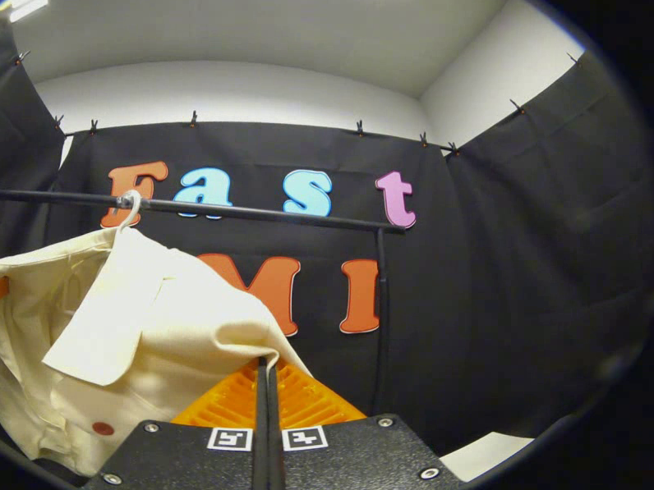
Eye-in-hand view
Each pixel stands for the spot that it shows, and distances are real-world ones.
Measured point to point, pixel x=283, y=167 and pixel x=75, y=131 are 51 in apart.
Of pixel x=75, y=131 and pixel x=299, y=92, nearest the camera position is pixel x=75, y=131.
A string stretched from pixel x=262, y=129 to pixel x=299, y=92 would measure 43 in.
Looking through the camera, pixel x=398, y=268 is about 45 in away.
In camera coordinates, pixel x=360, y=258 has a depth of 43 in.
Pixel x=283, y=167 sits 45 in from the camera.
